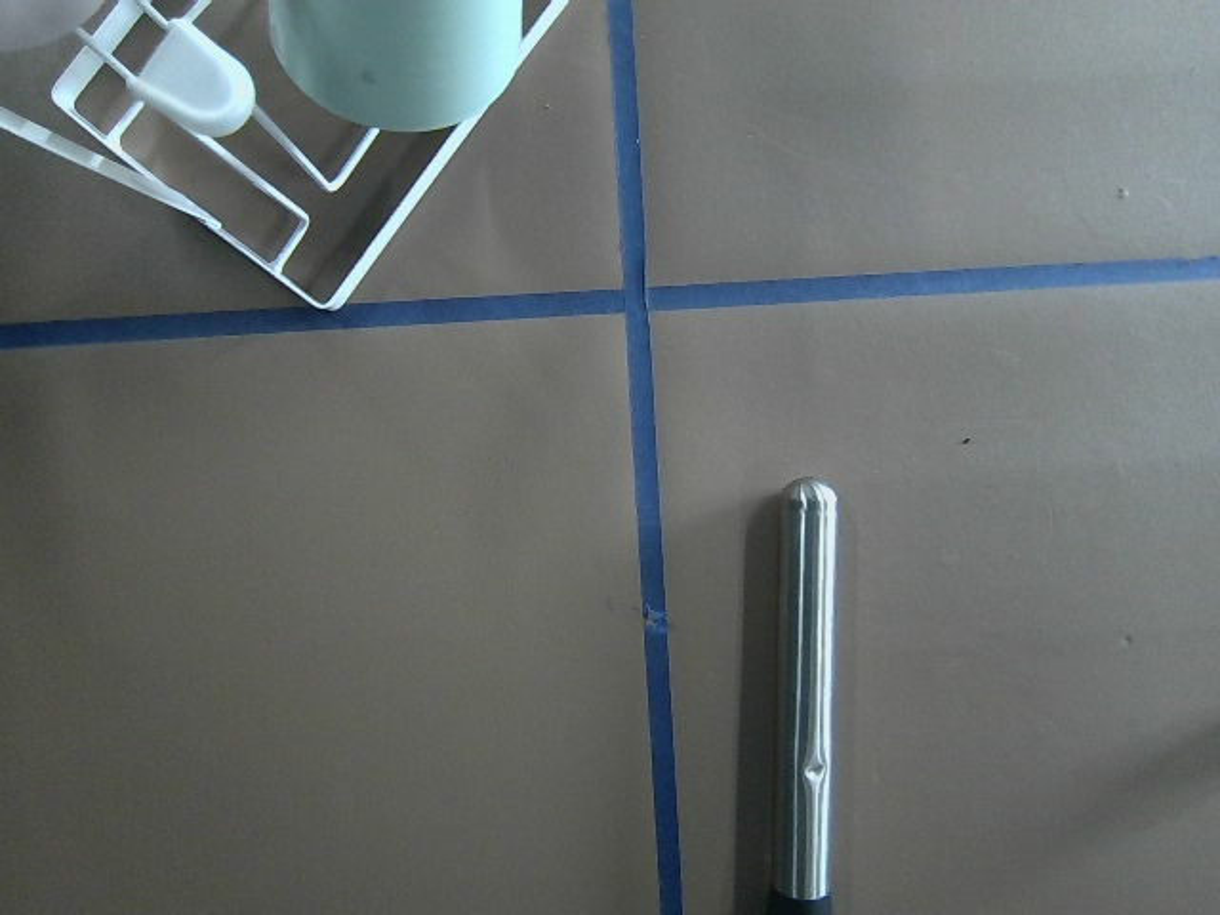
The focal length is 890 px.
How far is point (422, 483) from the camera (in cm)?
36.3
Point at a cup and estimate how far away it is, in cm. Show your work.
Location: (391, 65)
Edge pixels: (283, 65), (515, 65)
Span in the image = 515 − 283 = 232 px
Actual span ≈ 6.7 cm
Distance from the camera = focal length × actual span / span in the image = 890 × 6.7 / 232 = 25.7 cm
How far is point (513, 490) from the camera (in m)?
0.36
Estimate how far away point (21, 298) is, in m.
0.35
